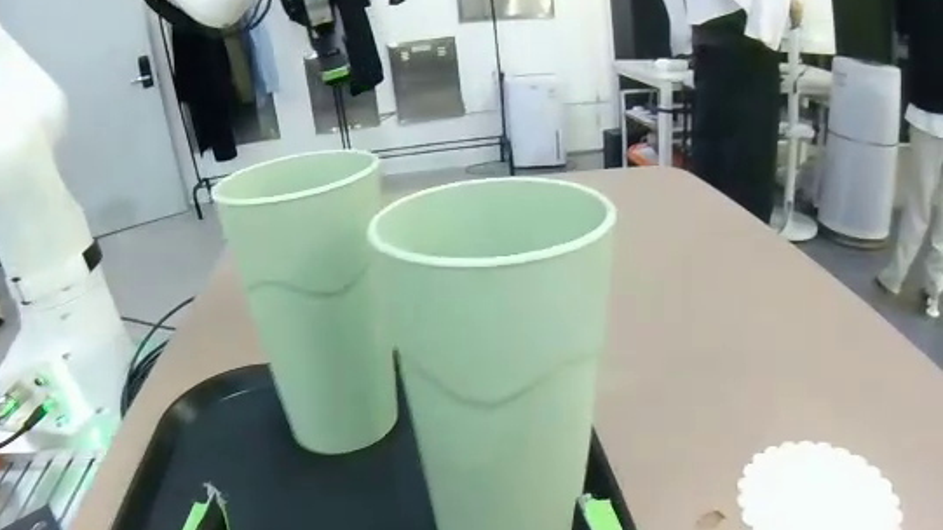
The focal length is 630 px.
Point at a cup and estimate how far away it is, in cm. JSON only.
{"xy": [293, 213], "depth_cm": 27.9}
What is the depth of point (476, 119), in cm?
374.6
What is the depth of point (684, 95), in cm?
243.0
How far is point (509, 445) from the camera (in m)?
0.221
